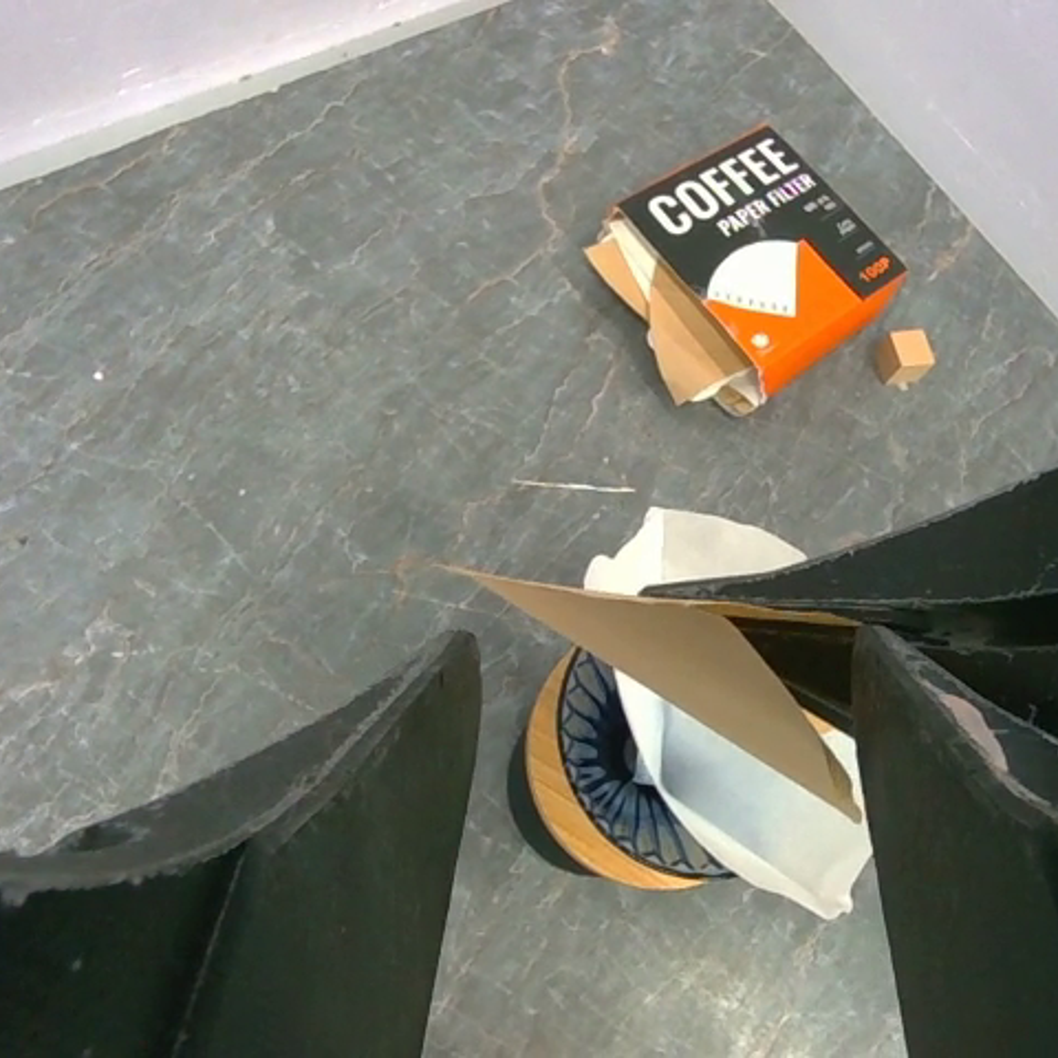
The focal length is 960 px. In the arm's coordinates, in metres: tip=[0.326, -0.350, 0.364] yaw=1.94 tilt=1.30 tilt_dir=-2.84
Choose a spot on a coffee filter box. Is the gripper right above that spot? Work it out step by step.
Coffee filter box: pixel (752, 270)
Spot straight below the gripper: (486, 851)
Gap right in the picture ≈ 0.123 m
Gap up in the picture ≈ 0.318 m
Picture right, in the arm's axes = (cos(yaw), sin(yaw)) = (cos(1.94), sin(1.94)) = (-0.361, 0.933)
Picture up, in the arm's axes = (-sin(yaw), cos(yaw)) = (-0.933, -0.361)
Move = gap right * picture right + gap up * picture up = 0.123 * (-0.361, 0.933) + 0.318 * (-0.933, -0.361) = (-0.341, 0.000) m
Goal = tip + move = (0.326, -0.350) + (-0.341, 0.000) = (-0.015, -0.350) m
Length of the move = sqrt((-0.341)^2 + 0.000^2) = 0.341 m
Lined up (within 0.02 m)? 0.341 >= 0.02, so no
